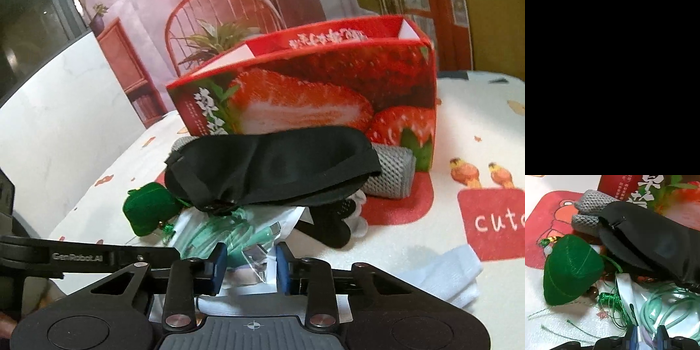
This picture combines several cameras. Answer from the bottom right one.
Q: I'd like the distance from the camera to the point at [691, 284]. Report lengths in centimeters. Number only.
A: 19.0
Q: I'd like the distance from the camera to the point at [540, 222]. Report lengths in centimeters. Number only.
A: 25.1
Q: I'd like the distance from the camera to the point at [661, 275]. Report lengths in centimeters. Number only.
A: 18.8
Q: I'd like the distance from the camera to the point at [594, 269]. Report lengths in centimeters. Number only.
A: 16.3
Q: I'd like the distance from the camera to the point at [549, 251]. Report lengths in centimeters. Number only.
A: 16.6
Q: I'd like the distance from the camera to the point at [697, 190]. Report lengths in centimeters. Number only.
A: 21.4
